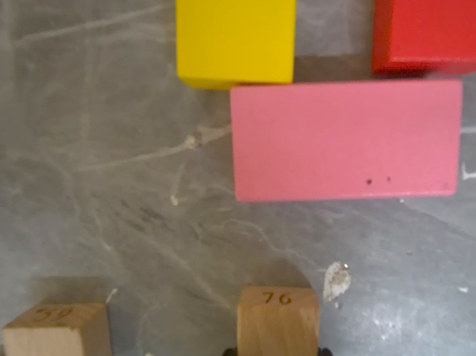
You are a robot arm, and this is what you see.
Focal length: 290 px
**Question:** Longest side of the pink block — how long? Round it. Tell me briefly.
**Answer:** around 6cm

**Question:** From where this photo was taken, how far away is the pink block? Round it. Tell me briefly.
**Answer:** Approximately 8cm.

